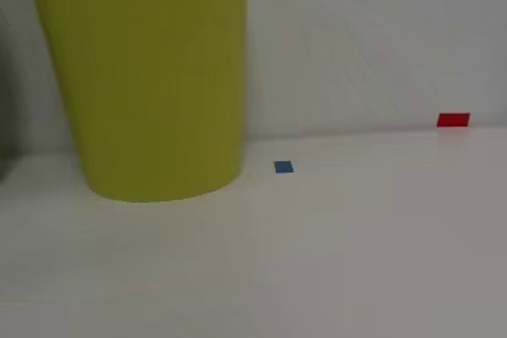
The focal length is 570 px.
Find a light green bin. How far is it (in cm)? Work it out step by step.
Pixel: (142, 68)
Edges: (53, 65), (244, 65)
Apparent size = 244 - 53 = 191 px
True size ≈ 16.8 cm
Depth = focal length * true size / apparent size = 570 * 16.8 / 191 = 50.1 cm
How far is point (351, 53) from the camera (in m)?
0.666
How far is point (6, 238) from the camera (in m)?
0.454
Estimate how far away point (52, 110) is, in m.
0.635
